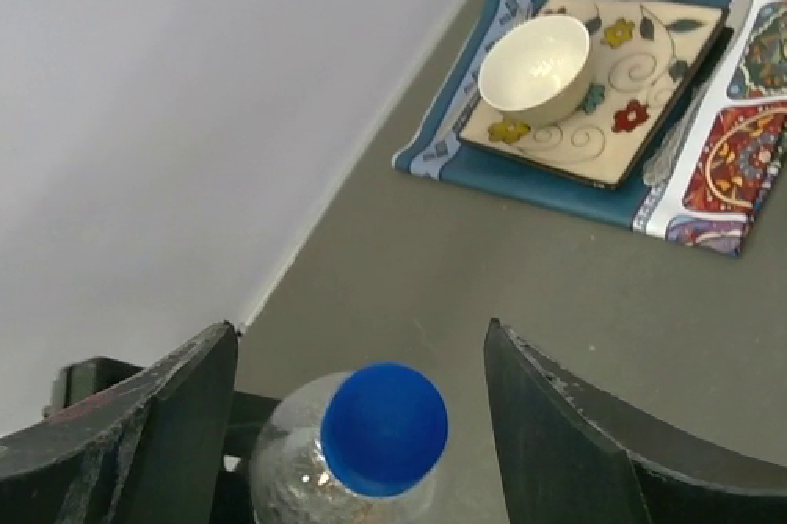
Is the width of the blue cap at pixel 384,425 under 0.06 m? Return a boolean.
True

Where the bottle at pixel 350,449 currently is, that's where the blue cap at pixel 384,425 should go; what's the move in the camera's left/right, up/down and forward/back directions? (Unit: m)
Left by 0.008 m; down by 0.005 m; back by 0.002 m

